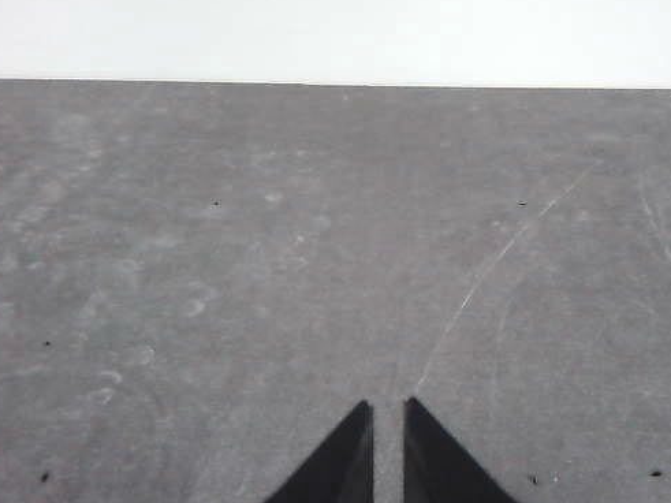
Do you think the spot at pixel column 589, row 293 or the spot at pixel column 462, row 52 is closer to the camera?
Answer:
The spot at pixel column 589, row 293.
How far is the spot at pixel column 462, row 52 located from the spot at pixel column 112, row 75?
Answer:
About 38.0 centimetres.
Measure the spot at pixel column 454, row 365 to the spot at pixel column 0, row 223, straight line.
Answer:
About 31.4 centimetres.
Okay, the spot at pixel column 454, row 365 versus the spot at pixel column 0, row 223: which one's closer to the camera?
Answer:
The spot at pixel column 454, row 365.
depth from camera for the spot at pixel column 112, row 75
Answer:
About 69.9 centimetres.
Give the depth of the spot at pixel column 539, row 89 relative to the camera.
Answer:
About 69.6 centimetres.
How far apart are the spot at pixel column 485, row 111 and the spot at pixel column 539, row 89 in real space, point to point?
Answer:
About 10.5 centimetres.
